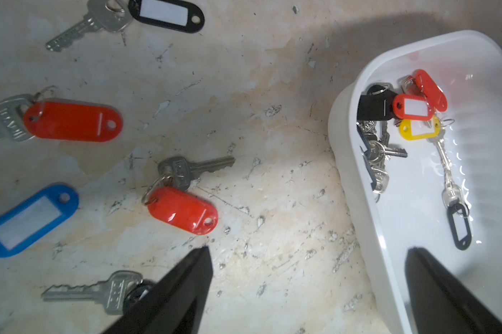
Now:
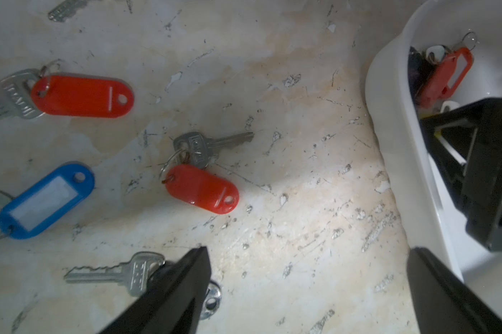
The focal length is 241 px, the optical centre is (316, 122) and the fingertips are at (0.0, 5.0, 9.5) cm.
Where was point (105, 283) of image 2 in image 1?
[82, 302]
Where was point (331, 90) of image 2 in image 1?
[309, 120]
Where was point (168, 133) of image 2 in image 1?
[153, 157]
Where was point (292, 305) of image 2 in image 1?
[265, 323]
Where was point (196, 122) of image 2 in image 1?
[181, 147]
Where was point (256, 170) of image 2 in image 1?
[235, 193]
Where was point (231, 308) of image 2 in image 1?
[205, 326]
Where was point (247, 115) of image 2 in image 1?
[229, 141]
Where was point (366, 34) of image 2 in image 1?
[342, 70]
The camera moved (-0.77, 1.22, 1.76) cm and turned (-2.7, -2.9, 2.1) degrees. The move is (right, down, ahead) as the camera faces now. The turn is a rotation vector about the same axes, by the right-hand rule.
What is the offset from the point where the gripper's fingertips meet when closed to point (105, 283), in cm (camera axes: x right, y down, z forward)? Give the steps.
Same point in image 1: (82, 302)
Lens distortion: small, but non-square pixels can throw off triangulation
Estimated depth: about 14.7 cm
Right of the camera: about -12.9 cm
Down from the camera: about 9.3 cm
Offset = (right, down, depth) - fingertips = (-12.9, 9.3, 14.7) - (0.0, 5.0, 9.5) = (-12.9, 4.3, 5.2) cm
Between the fingers? no
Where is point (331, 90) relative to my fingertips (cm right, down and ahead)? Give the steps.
Same point in image 1: (309, 120)
Lens distortion: small, but non-square pixels can throw off triangulation
Estimated depth: about 19.1 cm
Right of the camera = (x - centre x) * depth / focal length = (331 - 316) * 19.1 / 241 = 1.2 cm
Down from the camera = (y - centre y) * depth / focal length = (90 - 122) * 19.1 / 241 = -2.5 cm
Offset = (right, down, depth) - fingertips = (1.2, -2.5, 19.1) - (0.0, 5.0, 9.5) = (1.2, -7.5, 9.6) cm
Between the fingers? no
